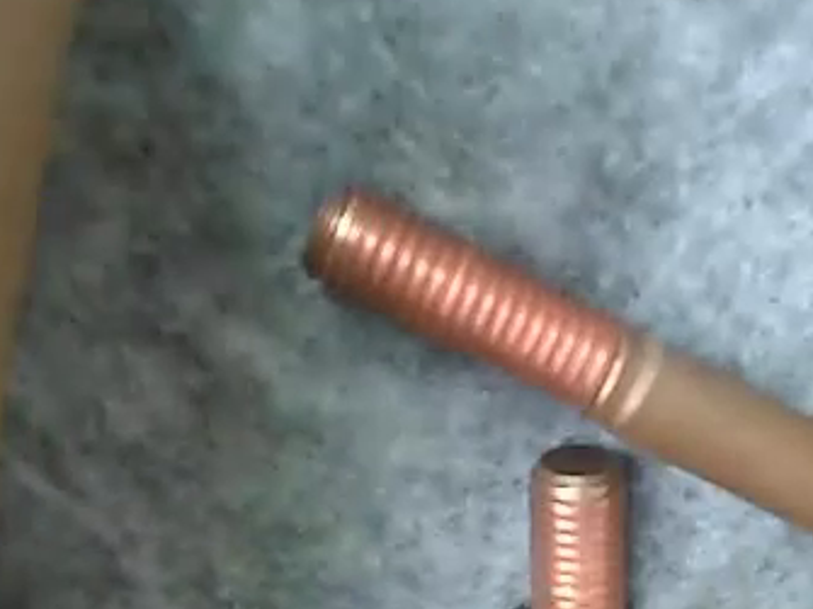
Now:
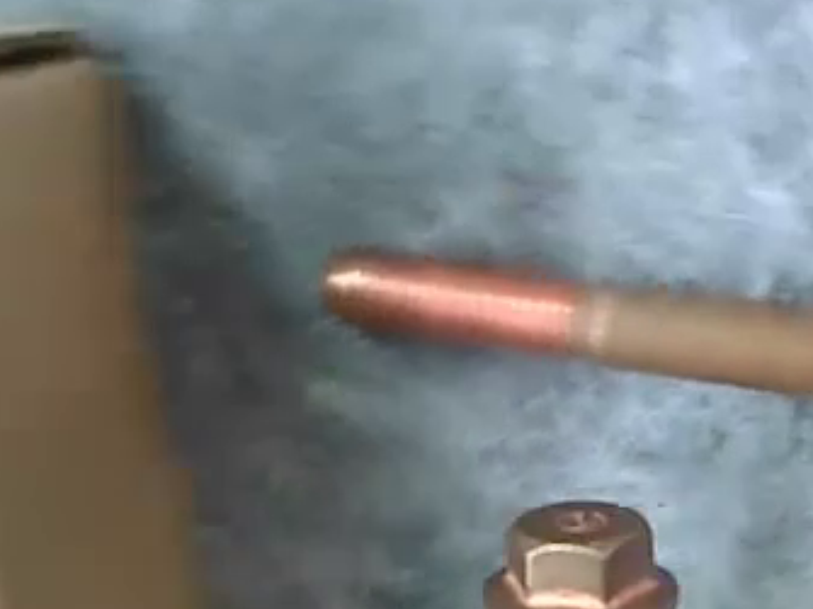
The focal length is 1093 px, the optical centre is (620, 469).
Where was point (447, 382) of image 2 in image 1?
[412, 379]
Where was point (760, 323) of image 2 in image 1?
out of view
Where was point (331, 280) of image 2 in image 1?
[329, 223]
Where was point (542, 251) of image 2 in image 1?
[588, 270]
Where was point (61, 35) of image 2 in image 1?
out of view
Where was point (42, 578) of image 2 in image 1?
out of view
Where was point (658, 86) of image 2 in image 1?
out of view
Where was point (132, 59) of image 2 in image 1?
out of view
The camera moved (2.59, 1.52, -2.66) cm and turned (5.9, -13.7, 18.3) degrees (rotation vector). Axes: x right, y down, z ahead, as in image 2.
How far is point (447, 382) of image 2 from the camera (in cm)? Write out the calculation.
In image 1: (412, 379)
Lens distortion: small
Without the rotation = (412, 379) rotated by (-5.9, 13.7, -18.3) degrees = (672, 518)
Parallax in x = 672 − 447 = 225 px
Pixels from centre = 672 − 620 = 52 px
Depth = (focal length × move right − pixels from centre × move ahead) ÷ parallax = (1093 × 2.59 − 52 × (-2.66)) ÷ 225 = (2830.87 − (-138.32)) ÷ 225 = 2969.19 ÷ 225 = 13.2 cm
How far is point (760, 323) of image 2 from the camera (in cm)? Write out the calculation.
In image 1: out of view, so can't triangulate
Estimated depth ≈ 12.0 cm
